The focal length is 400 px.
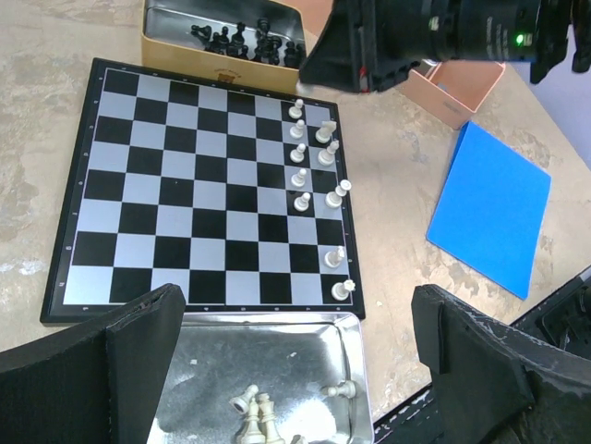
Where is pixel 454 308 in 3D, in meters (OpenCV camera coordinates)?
(0.046, 0.025, 0.111)

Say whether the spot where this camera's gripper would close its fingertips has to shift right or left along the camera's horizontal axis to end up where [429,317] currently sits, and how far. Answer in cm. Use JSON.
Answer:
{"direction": "right", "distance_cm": 4.3}

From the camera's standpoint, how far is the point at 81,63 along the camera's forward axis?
448 millimetres

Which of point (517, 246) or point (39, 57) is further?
point (517, 246)

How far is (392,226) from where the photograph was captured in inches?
18.95

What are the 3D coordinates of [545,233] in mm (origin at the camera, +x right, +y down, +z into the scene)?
(371, 17, 561)

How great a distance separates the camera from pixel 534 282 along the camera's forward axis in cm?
51.3

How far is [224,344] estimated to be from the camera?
362 millimetres

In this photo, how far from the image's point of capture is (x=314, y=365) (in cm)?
37.6

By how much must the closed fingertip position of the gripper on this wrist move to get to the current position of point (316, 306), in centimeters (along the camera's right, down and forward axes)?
(1.8, 5.7, 24.2)

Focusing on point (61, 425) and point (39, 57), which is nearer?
point (61, 425)

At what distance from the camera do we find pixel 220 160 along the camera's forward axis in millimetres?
427

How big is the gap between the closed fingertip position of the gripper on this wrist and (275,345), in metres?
0.244

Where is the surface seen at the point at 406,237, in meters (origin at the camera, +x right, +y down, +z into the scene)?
(0.137, 0.019, 0.481)

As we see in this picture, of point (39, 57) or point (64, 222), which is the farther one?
point (39, 57)

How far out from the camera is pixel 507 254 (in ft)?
1.689

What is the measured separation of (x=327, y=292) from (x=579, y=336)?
34.8cm

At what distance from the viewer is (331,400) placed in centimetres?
36.8

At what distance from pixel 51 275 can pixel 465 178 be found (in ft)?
1.637

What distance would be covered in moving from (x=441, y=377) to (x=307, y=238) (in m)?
0.304

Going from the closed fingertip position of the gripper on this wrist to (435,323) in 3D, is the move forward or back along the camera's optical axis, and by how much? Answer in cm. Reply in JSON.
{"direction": "back", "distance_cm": 2.4}

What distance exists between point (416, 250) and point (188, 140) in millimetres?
292

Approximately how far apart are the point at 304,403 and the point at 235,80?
36.1 cm

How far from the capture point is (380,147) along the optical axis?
0.531m

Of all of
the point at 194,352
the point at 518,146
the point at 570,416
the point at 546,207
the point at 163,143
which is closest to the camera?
the point at 570,416

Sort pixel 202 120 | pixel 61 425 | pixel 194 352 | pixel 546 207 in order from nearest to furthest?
pixel 61 425
pixel 194 352
pixel 202 120
pixel 546 207

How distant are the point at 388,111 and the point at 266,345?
37.4cm
